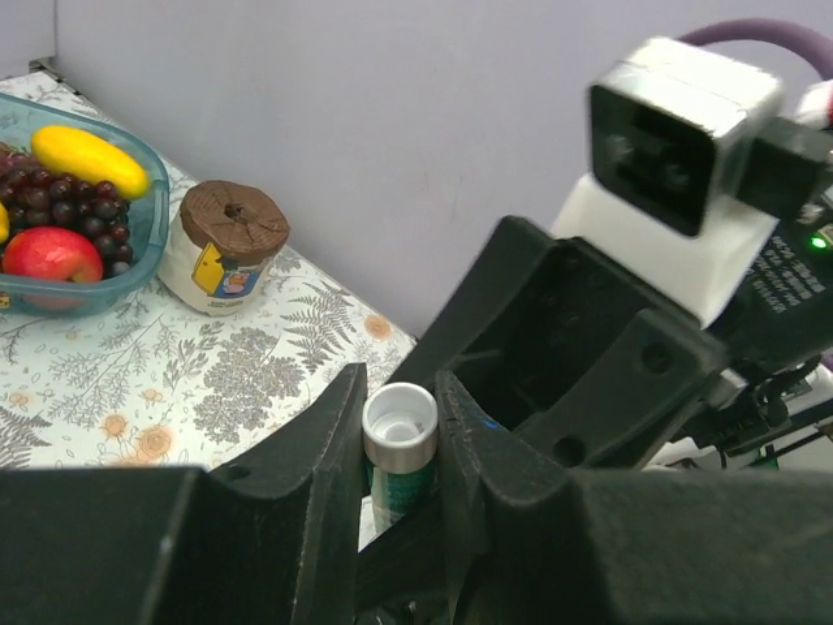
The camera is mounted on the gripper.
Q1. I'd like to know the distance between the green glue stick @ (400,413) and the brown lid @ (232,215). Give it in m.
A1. 0.483 metres

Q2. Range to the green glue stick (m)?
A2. 0.132 metres

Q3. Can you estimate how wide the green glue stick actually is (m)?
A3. 0.017 metres

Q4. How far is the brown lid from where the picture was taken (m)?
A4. 0.555 metres

